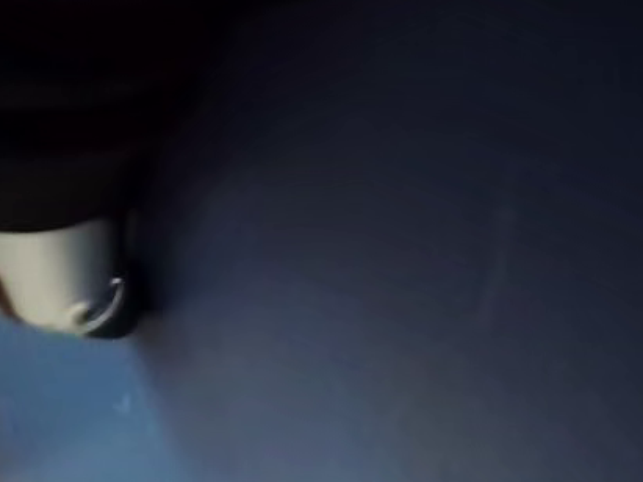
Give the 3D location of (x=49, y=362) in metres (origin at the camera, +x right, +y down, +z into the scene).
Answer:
(-0.073, 0.033, 0.135)

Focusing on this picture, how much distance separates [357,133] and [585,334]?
0.034 m

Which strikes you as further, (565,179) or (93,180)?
(93,180)

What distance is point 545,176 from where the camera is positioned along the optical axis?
0.157ft

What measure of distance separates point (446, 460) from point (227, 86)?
59mm

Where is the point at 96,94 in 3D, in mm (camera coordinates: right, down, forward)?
(-26, -17, 59)

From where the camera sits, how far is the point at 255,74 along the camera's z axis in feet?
0.229

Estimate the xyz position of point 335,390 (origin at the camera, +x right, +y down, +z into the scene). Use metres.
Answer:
(0.002, 0.021, 0.068)

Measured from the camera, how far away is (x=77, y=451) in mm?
132

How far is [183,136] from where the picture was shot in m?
0.082

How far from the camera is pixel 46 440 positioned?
0.151m

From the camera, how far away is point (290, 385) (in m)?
0.074

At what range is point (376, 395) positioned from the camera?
0.064 metres

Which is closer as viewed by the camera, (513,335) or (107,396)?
(513,335)

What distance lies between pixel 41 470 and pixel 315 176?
6.01 inches

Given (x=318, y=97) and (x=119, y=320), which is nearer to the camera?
(x=318, y=97)

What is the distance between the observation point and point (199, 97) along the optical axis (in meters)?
0.078

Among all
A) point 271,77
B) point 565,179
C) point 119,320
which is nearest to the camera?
point 565,179

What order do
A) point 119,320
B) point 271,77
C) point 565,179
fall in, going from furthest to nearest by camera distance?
1. point 119,320
2. point 271,77
3. point 565,179

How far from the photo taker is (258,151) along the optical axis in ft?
0.234

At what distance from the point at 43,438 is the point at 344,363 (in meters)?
0.130

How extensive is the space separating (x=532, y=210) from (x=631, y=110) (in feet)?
0.039
